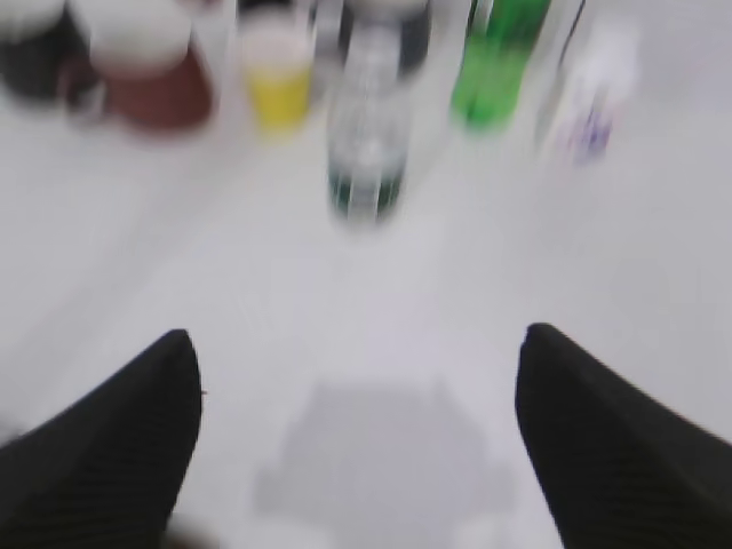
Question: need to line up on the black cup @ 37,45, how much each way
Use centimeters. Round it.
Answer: Left by 24 cm, then up by 4 cm

